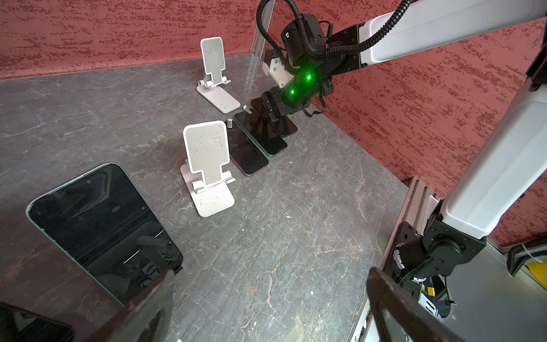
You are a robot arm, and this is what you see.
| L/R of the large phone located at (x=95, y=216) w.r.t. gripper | left |
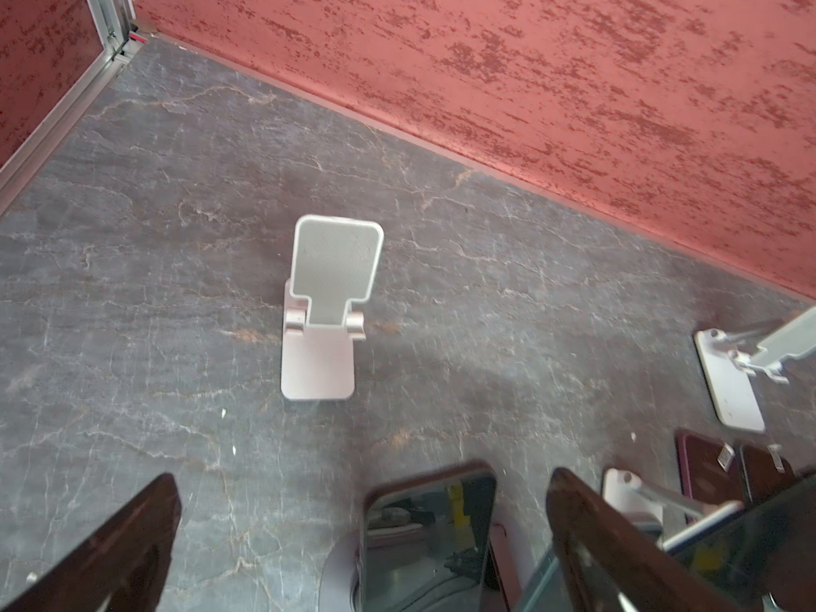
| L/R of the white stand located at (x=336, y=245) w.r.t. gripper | left |
